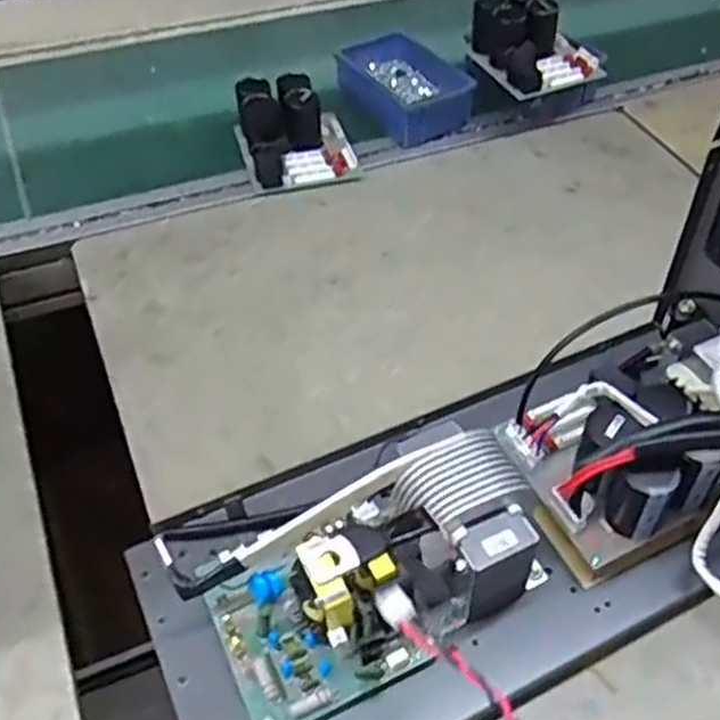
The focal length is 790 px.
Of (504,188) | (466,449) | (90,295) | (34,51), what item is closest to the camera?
(466,449)

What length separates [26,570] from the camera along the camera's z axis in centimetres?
51.9

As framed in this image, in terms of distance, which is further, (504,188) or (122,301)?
(504,188)

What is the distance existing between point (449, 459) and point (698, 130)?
58.5cm

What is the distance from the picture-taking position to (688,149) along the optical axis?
82.9cm

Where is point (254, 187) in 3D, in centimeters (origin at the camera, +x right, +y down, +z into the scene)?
(-10.1, -16.8, 78.7)

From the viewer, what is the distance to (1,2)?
1087mm

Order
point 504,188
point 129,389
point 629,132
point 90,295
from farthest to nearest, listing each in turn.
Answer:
1. point 629,132
2. point 504,188
3. point 90,295
4. point 129,389

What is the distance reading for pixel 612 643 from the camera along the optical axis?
1.539 feet

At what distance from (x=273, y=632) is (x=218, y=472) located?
14.3 centimetres

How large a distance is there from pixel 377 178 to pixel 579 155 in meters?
0.229

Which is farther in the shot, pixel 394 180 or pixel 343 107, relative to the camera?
pixel 343 107

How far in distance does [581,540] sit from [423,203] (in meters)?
0.385

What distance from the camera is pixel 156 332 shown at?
2.175 feet

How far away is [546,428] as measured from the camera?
1.710ft

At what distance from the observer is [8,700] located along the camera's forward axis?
0.466m

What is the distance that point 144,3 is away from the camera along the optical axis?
1105 millimetres

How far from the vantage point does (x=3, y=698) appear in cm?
46.6

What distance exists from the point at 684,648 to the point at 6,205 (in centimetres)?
70.0

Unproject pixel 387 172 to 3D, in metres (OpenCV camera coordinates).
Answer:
(0.029, -0.187, 0.795)

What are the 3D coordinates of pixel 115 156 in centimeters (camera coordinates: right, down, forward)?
(-25.0, -20.9, 84.7)

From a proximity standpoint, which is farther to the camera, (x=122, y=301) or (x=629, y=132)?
(x=629, y=132)

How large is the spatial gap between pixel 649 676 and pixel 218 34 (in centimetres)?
88.3
